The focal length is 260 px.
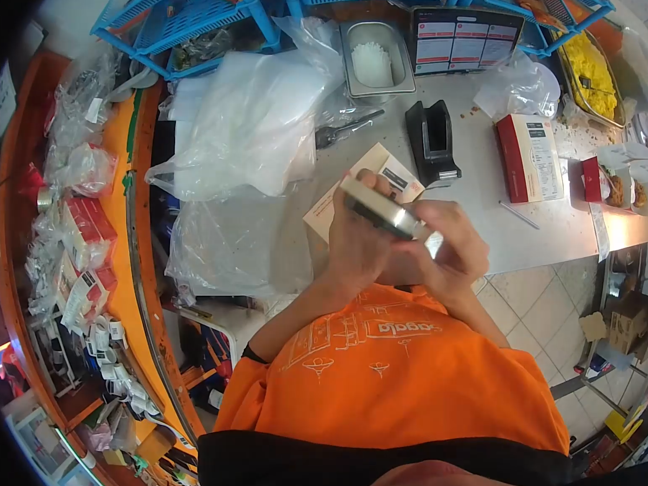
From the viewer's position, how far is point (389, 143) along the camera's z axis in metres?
0.445

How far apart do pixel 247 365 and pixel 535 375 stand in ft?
1.354

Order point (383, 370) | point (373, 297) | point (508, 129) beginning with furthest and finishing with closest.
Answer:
point (508, 129) > point (373, 297) > point (383, 370)

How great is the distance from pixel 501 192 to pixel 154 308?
0.931 meters

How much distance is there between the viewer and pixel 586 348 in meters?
1.012

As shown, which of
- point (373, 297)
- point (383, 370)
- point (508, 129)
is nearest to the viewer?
point (383, 370)

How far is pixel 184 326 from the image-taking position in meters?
1.183

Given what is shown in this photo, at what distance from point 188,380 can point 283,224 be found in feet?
4.169

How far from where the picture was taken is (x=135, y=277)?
568 mm

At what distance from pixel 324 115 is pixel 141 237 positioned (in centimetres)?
57.2

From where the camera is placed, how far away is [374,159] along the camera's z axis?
0.390 m

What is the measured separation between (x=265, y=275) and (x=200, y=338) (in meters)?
0.941

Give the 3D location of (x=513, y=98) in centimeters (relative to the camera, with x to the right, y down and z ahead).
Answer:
(39.2, -31.4, 37.4)

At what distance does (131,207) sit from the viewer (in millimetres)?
540

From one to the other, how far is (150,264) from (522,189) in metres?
0.925

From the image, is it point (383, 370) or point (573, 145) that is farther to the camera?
point (573, 145)

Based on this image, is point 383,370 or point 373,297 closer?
point 383,370

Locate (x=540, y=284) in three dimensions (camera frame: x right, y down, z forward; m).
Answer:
(1.282, 0.257, 1.121)

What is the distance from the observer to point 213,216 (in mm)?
489

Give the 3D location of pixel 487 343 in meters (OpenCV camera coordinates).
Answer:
(0.179, 0.115, 0.231)

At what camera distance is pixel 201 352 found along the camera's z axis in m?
1.138

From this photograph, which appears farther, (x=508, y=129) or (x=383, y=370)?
(x=508, y=129)

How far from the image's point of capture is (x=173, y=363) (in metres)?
0.659
